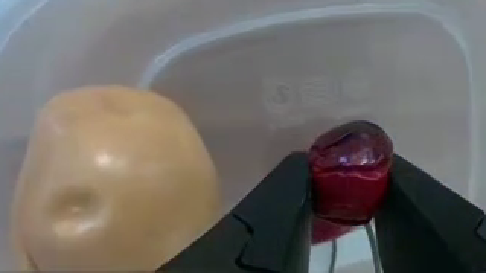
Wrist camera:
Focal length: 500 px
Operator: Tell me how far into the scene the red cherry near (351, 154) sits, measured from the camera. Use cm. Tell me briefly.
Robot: Maybe 9.7 cm.
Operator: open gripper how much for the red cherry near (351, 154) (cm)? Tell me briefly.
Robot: Approximately 1.5 cm.
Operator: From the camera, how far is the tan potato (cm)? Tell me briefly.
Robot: 8.7 cm or so.
